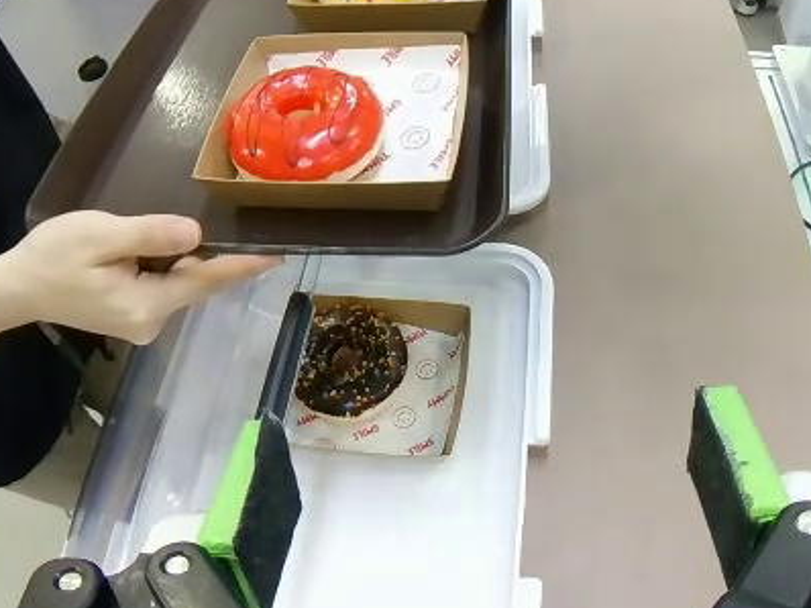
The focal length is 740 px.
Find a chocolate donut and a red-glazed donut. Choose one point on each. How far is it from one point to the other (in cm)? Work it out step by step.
Chocolate donut: pixel (357, 360), depth ~ 54.7 cm
Red-glazed donut: pixel (308, 125), depth ~ 41.5 cm
Difference across the image ~ 16.2 cm
Depth difference = 54.7 - 41.5 = 13.2 cm
Straight-line distance = sqrt(difference across the image**2 + depth difference**2) = sqrt(16.2**2 + 13.2**2) = 20.9 cm
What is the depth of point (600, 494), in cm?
48.8
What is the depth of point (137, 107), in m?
0.53
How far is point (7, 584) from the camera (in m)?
1.29
